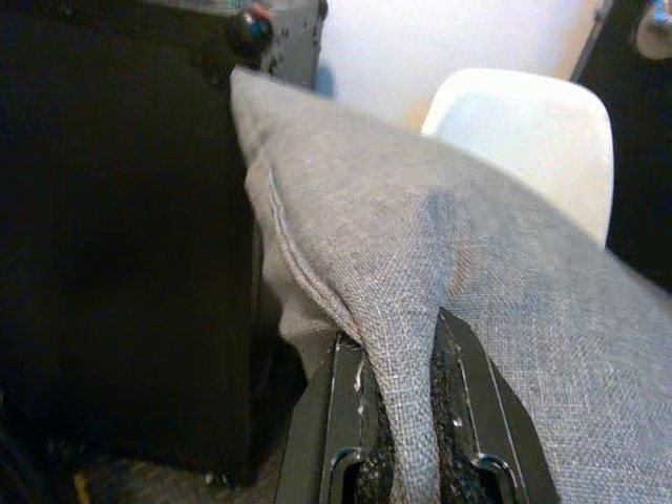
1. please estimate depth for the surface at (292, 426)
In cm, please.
Approx. 7.3cm
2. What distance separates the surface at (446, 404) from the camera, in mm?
Approx. 74mm
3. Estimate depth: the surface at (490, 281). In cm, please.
Approx. 12.5cm
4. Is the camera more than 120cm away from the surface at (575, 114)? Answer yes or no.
No
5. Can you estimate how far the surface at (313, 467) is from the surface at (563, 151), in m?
Approx. 0.641m
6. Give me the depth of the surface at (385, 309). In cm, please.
Approx. 8.8cm
